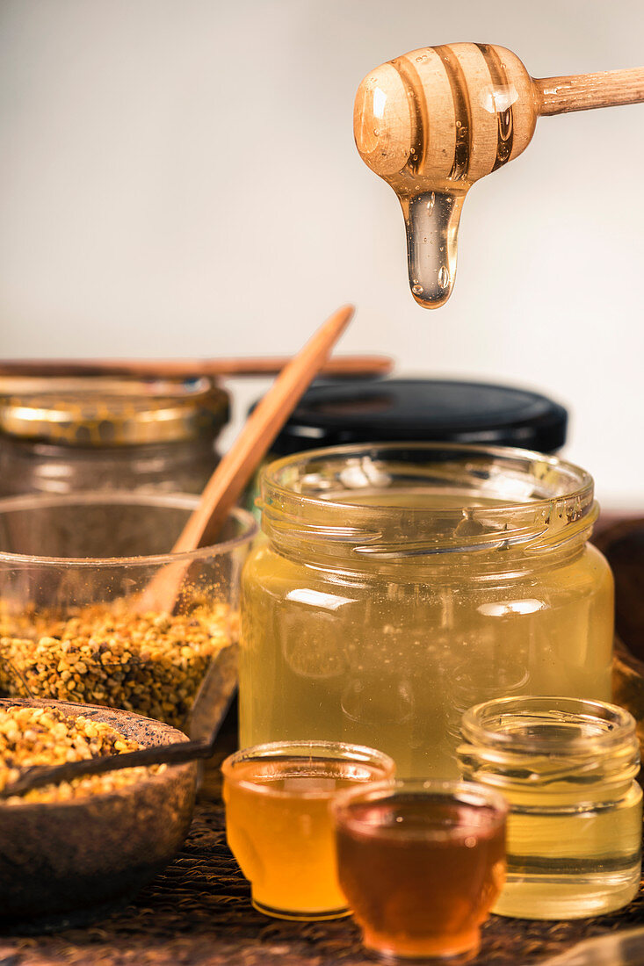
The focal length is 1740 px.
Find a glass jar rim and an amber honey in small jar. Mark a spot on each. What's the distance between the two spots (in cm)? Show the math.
Glass jar rim: at (434, 521), depth: about 39.6 cm
Amber honey in small jar: at (560, 802), depth: about 36.6 cm
Difference across the image: about 6.3 cm
Depth difference = 39.6 - 36.6 = 3.0 cm
Distance = sqrt(difference across the image^2 + depth difference^2) = sqrt(6.3^2 + 3.0^2) = 7.0 cm
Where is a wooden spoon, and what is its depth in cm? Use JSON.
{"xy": [245, 459], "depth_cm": 47.1}
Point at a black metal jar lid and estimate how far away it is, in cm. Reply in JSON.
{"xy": [422, 416], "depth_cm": 52.6}
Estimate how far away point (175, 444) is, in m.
0.530
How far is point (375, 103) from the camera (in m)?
0.363
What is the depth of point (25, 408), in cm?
52.1
